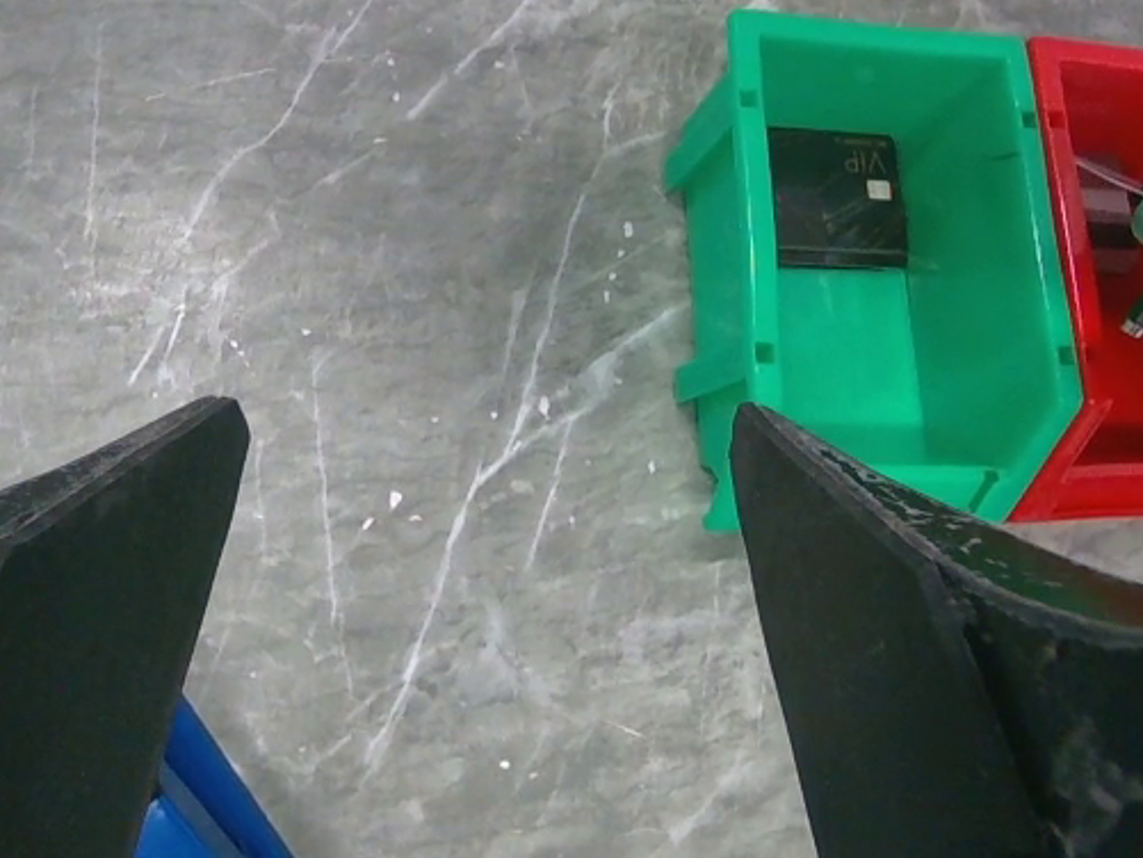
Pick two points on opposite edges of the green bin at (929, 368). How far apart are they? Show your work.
Real span ≈ 12.8 cm
Edge pixels: (693, 275), (1057, 255)
Span in pixels = √((1057 - 693)² + (275 - 255)²) = 365 px
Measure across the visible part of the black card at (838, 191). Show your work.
Real span ≈ 6.1 cm
Edge pixels: (838, 133), (838, 268)
Span in pixels = 268 - 133 = 135 px
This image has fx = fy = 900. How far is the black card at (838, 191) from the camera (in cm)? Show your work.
Distance = focal length × real span / span in pixels = 900 × 6.1 / 135 = 40.7 cm
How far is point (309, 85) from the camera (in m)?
0.36
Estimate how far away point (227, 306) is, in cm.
33.9
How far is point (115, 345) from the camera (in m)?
0.33
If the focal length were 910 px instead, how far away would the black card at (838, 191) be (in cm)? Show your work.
Distance = focal length × real span / span in pixels = 910 × 6.1 / 135 = 41.1 cm
